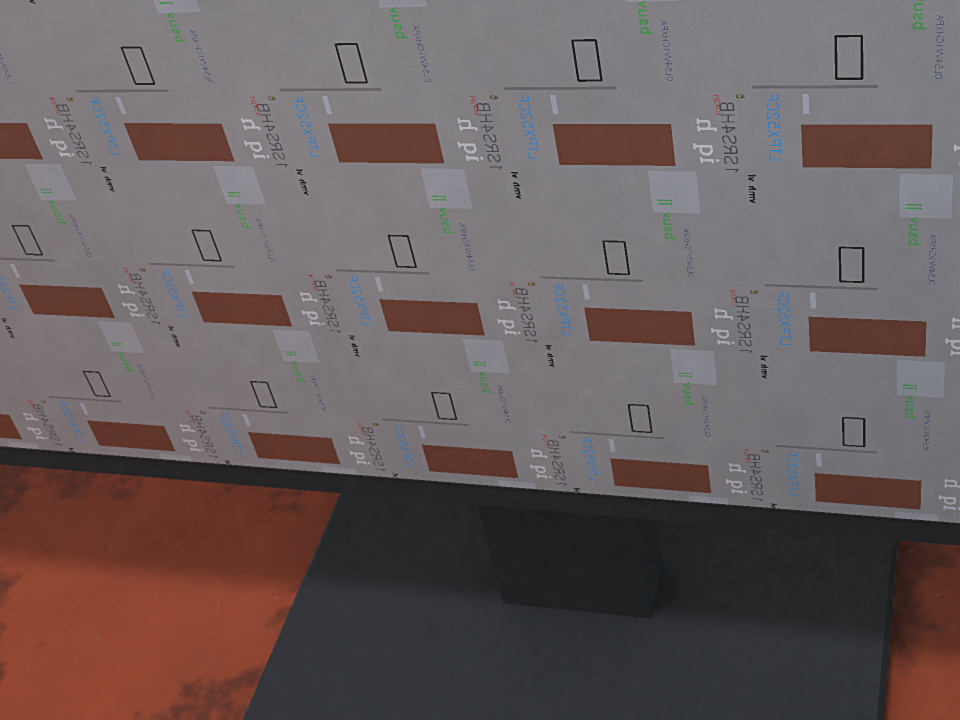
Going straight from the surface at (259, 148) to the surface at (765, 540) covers 9.8 inches.
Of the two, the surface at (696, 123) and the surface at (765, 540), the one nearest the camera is the surface at (696, 123).
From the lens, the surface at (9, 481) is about 26.0 inches away.
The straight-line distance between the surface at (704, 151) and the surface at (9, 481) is 15.9 inches.
